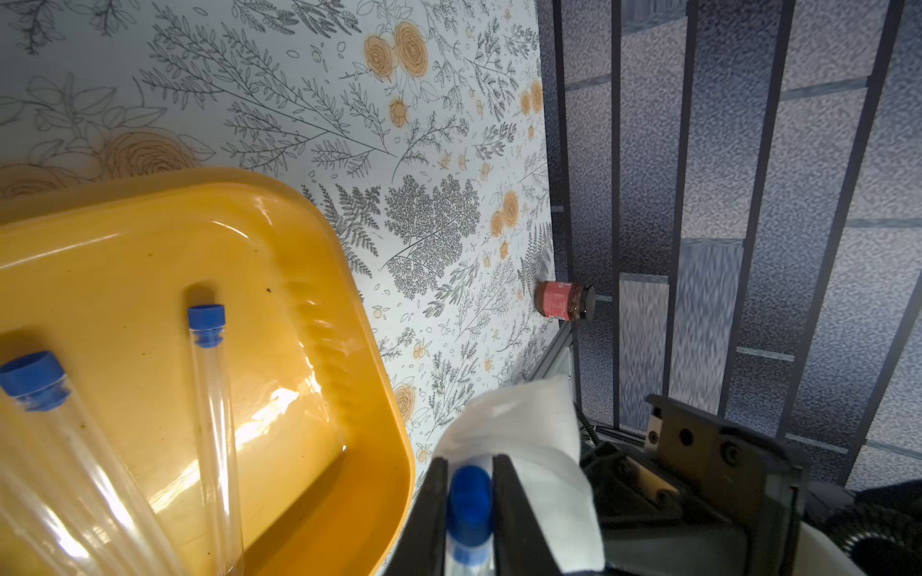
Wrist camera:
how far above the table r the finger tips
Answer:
I'd estimate 0.172 m.
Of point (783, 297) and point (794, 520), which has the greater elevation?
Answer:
Point (783, 297) is higher.
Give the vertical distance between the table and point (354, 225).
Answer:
It's 0.000 m up.
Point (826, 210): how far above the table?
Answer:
It's 0.343 m up.
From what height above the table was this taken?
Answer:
It's 0.223 m up.
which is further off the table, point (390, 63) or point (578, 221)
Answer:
It's point (578, 221).
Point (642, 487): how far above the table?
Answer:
Its height is 0.210 m.
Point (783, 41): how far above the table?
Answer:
It's 0.274 m up.
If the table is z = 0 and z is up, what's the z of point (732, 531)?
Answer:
Its height is 0.239 m.
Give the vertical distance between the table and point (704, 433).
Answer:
It's 0.229 m up.
